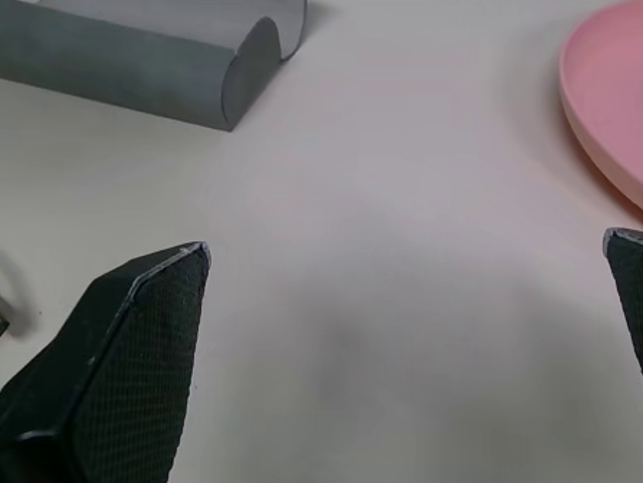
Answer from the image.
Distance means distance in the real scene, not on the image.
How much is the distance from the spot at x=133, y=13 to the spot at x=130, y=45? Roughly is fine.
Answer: 85 millimetres
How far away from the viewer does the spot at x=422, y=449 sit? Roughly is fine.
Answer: 149 millimetres
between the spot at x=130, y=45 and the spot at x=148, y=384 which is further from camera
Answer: the spot at x=130, y=45
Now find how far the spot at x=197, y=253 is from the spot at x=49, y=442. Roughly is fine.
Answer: 46 millimetres
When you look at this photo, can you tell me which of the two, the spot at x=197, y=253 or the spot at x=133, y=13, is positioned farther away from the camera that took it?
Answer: the spot at x=133, y=13
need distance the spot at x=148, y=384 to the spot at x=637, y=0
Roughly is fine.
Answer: 307 millimetres
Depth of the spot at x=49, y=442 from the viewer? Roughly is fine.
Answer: 57 millimetres
